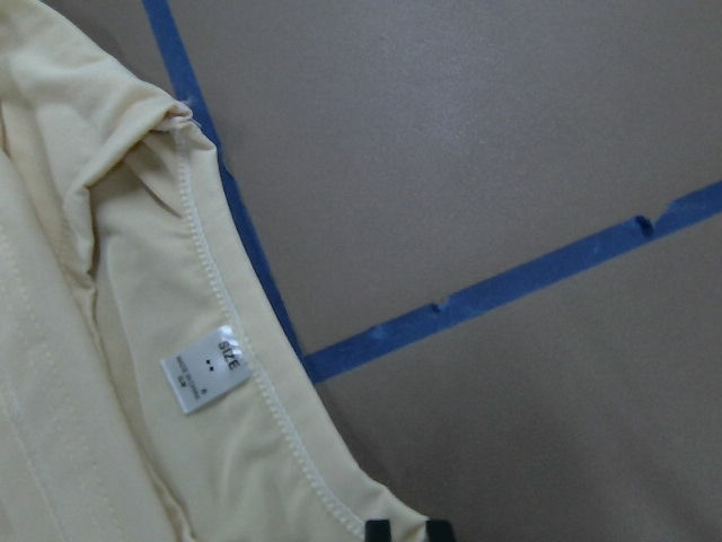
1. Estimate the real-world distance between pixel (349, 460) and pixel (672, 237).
Roughly 12.8 cm.
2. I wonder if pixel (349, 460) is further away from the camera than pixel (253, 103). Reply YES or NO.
NO.
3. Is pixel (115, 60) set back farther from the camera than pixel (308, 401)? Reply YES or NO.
YES.
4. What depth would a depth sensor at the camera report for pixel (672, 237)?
Roughly 17.2 cm.
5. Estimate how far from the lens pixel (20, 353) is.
Roughly 18.5 cm.
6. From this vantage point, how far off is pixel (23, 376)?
Roughly 18.3 cm.
